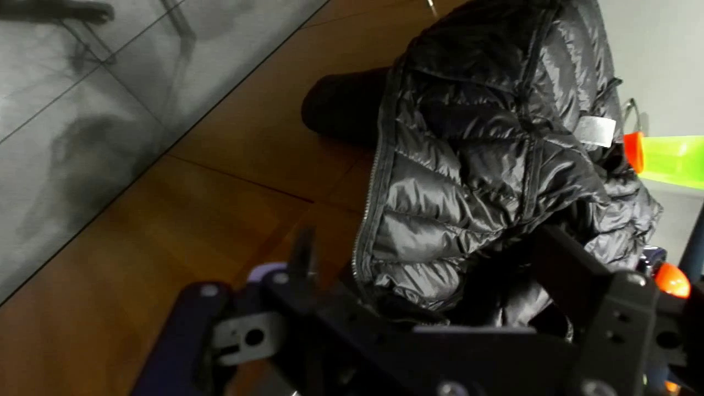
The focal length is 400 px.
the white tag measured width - 4.6cm
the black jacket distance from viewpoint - 33.5cm
